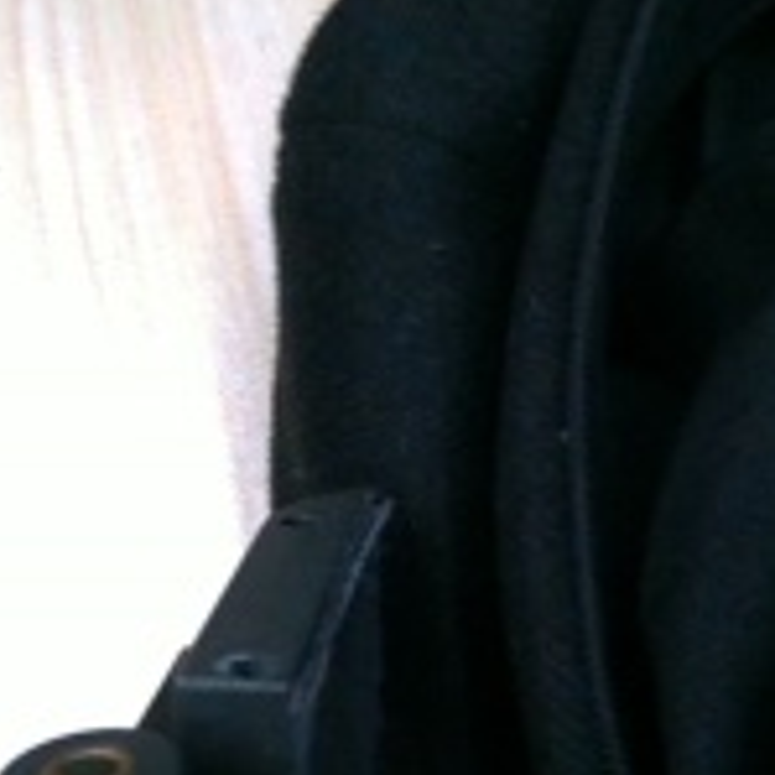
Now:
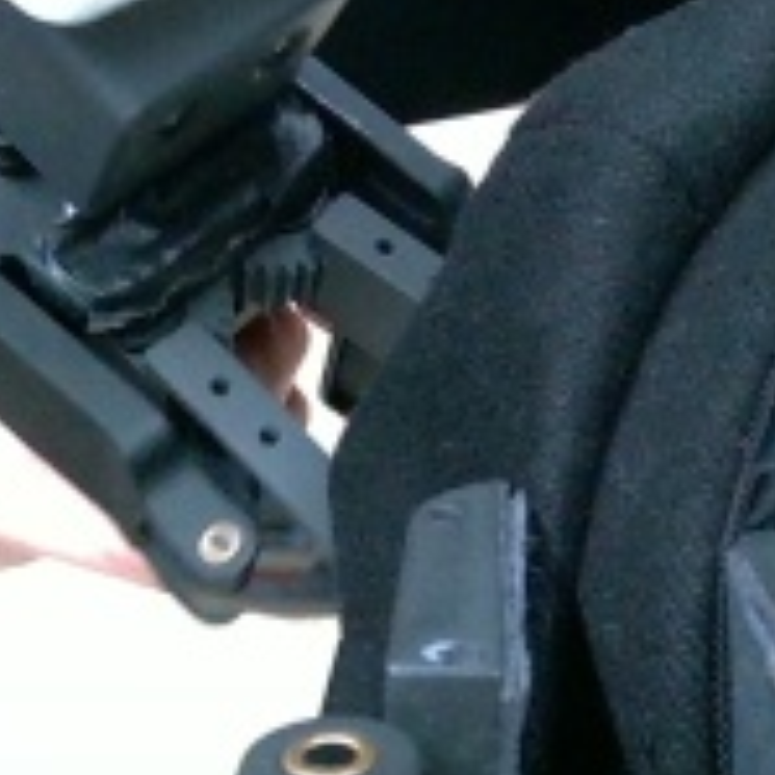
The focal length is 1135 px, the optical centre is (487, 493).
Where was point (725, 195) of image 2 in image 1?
moved
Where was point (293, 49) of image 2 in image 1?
out of view
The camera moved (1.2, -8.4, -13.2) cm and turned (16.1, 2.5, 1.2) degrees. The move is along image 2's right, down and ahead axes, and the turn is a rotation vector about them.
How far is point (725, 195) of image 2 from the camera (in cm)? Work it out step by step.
In image 1: it moved, so can't triangulate
Depth ~ 9.5 cm
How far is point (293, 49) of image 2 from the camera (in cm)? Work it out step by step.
In image 1: out of view, so can't triangulate
Depth ~ 17.8 cm
